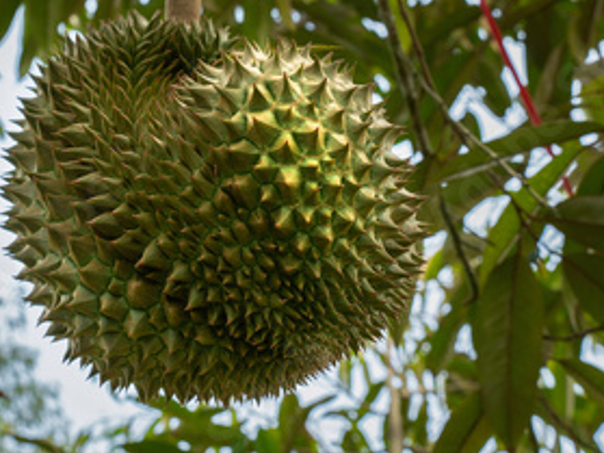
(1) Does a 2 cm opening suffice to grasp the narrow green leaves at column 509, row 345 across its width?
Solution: No
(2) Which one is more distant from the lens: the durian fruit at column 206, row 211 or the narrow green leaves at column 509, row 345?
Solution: The narrow green leaves
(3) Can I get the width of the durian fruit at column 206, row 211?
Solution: Roughly 19.2 cm
